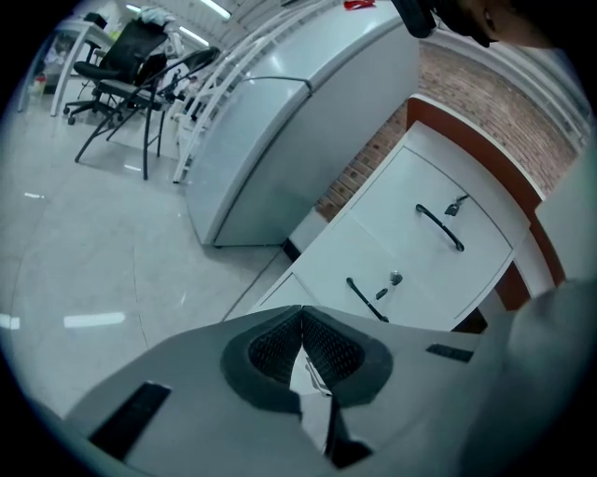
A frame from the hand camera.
### What's the 3D distance the surface at 294,160 to the surface at 426,207 (inches)?
Estimated: 17.1 inches.

### How far back from the lens is the surface at 426,207 (inches)?
The surface at 426,207 sits about 7.7 inches away.

### is the surface at 331,172 behind the surface at 179,265 depth-wise
Yep.

